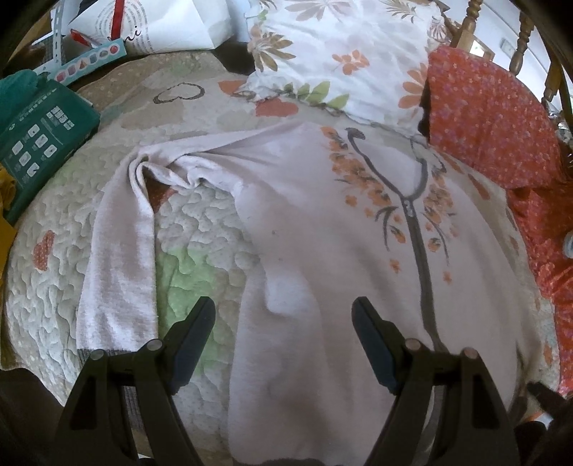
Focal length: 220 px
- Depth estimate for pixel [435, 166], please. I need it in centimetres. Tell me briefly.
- Pixel [435, 166] lies at roughly 37.3 centimetres from the camera.
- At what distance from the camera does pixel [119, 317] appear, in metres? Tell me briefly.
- Pixel [119, 317] is at a depth of 0.127 metres.
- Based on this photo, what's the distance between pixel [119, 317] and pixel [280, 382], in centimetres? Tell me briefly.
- The estimated distance from pixel [280, 382] to pixel [119, 317] is 13.0 centimetres.
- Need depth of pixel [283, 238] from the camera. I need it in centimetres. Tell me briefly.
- The distance from the camera to pixel [283, 238] is 17.9 centimetres.
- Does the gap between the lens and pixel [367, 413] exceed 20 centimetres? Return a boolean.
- false
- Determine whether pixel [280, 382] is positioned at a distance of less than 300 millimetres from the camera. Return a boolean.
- true
